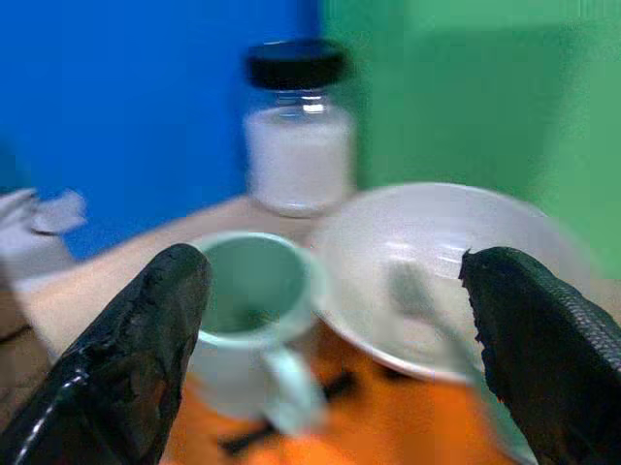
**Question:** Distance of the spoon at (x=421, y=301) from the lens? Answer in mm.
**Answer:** 286 mm or so.

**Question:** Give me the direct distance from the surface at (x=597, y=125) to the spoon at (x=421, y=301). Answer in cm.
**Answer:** Straight line: 17.1 cm.

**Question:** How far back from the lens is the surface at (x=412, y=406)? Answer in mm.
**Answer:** I'd say 223 mm.

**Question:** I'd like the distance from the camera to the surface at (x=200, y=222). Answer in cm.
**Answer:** Close to 42.2 cm.

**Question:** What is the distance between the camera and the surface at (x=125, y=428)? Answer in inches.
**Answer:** About 2.5 in from the camera.

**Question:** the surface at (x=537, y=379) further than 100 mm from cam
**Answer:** Nope

